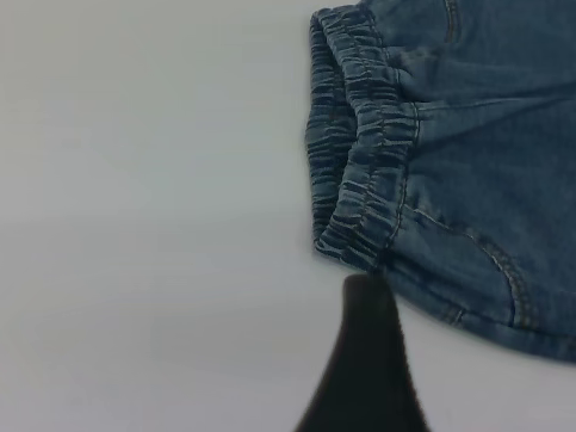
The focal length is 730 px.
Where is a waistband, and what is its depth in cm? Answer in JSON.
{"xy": [361, 158], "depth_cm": 50.2}
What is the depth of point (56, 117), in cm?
55.1
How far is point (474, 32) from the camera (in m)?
0.596
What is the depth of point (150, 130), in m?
0.544
